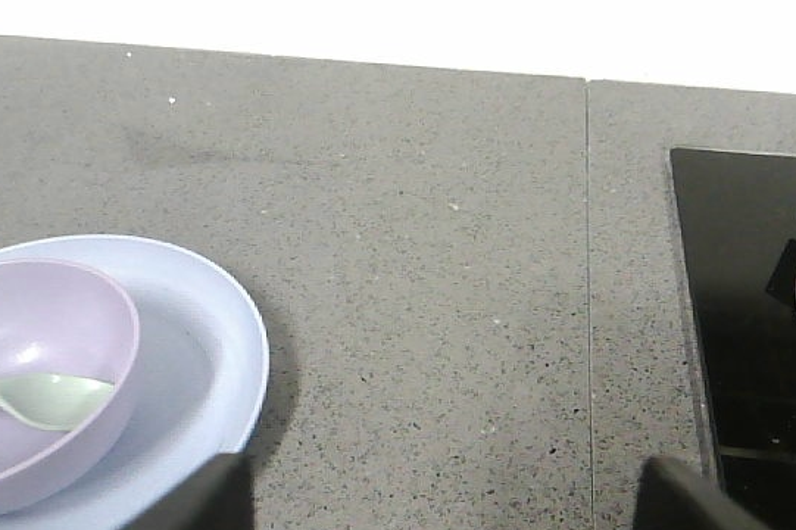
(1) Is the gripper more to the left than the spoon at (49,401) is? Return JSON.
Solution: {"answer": false}
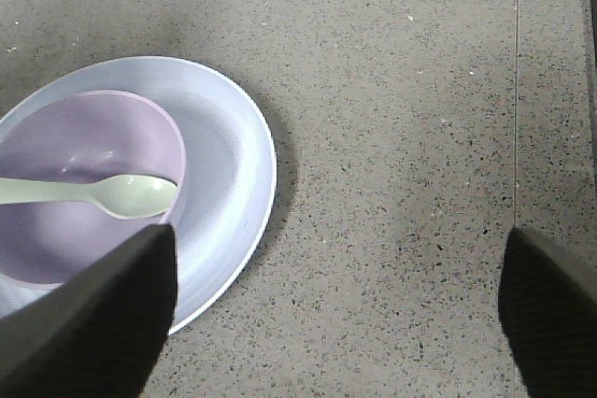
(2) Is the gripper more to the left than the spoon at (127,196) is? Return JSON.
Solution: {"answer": false}
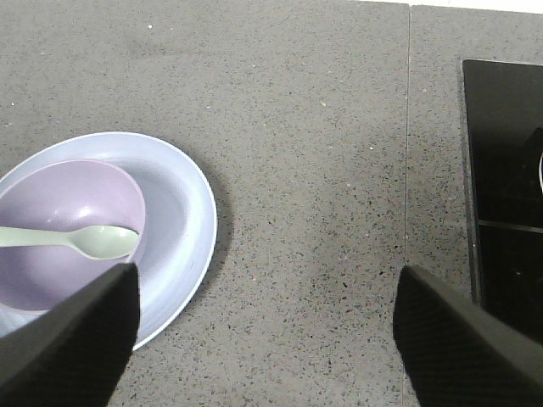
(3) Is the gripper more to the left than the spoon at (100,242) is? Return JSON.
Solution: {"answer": false}
